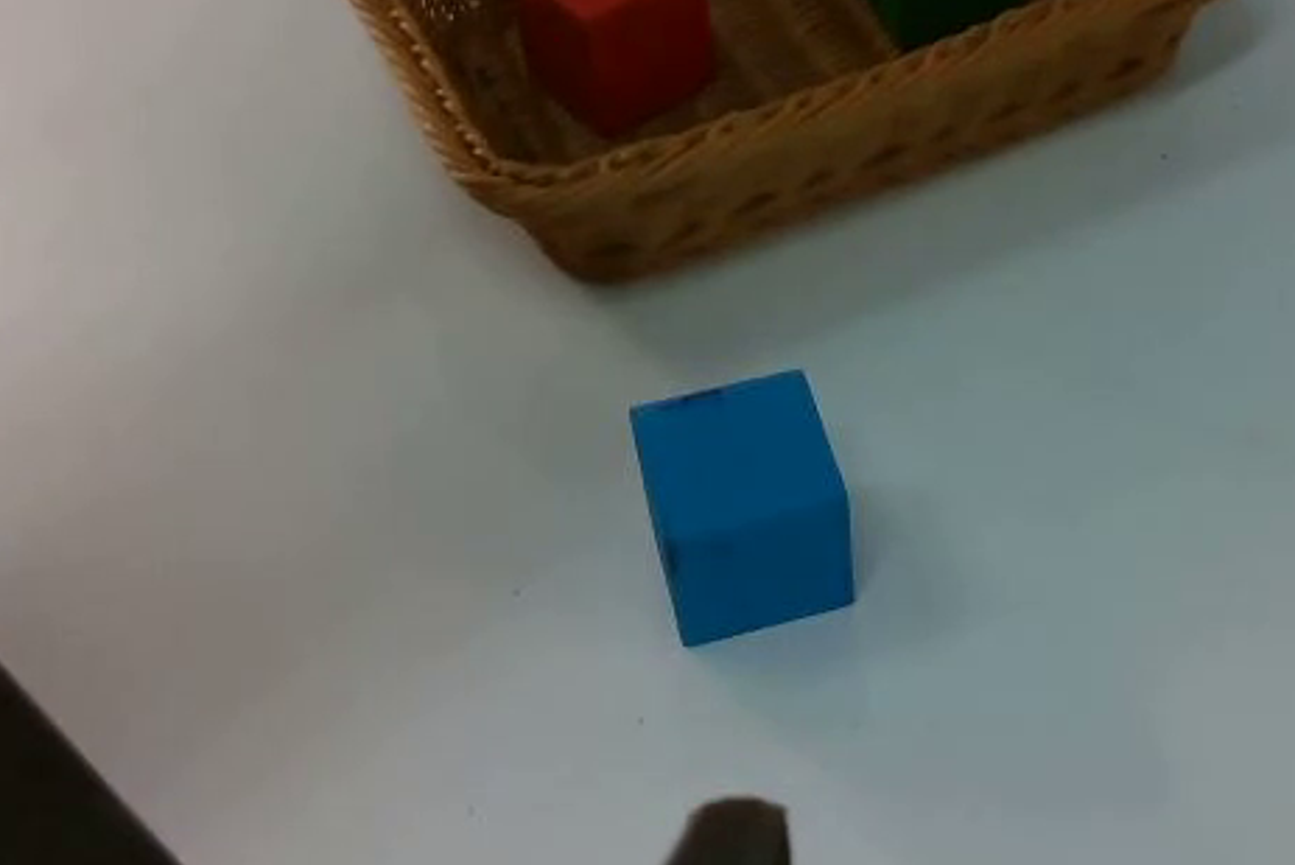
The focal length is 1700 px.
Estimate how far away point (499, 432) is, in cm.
52.7
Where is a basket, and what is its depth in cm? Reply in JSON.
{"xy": [820, 118], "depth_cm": 52.5}
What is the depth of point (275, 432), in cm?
53.1
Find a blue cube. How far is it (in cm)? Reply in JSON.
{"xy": [739, 468], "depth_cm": 44.9}
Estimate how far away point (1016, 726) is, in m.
0.452
